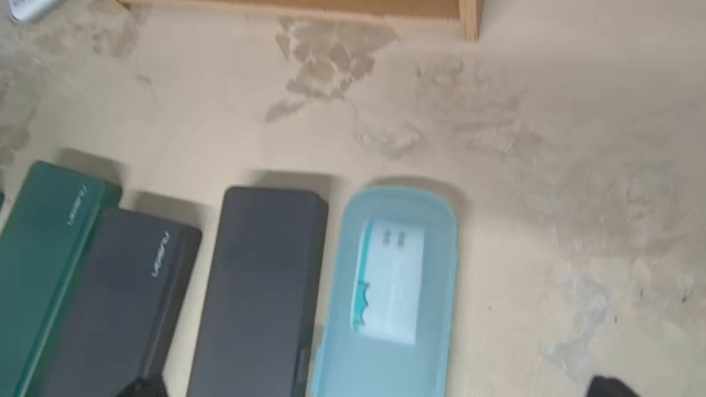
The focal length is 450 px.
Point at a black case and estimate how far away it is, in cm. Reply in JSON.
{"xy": [249, 344], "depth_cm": 27.5}
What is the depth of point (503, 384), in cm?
26.1
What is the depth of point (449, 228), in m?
0.277
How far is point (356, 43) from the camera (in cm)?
34.6
